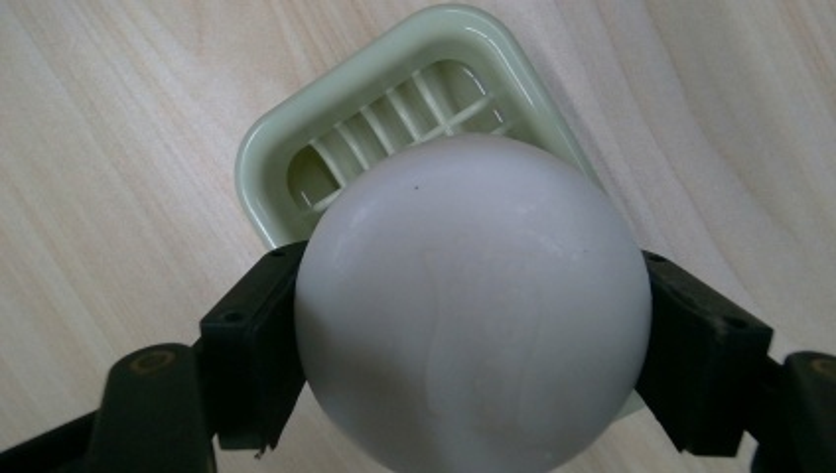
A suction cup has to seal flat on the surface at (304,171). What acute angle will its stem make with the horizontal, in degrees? 74
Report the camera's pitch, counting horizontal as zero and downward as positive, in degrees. 81
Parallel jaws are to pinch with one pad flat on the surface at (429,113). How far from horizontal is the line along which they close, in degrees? 82
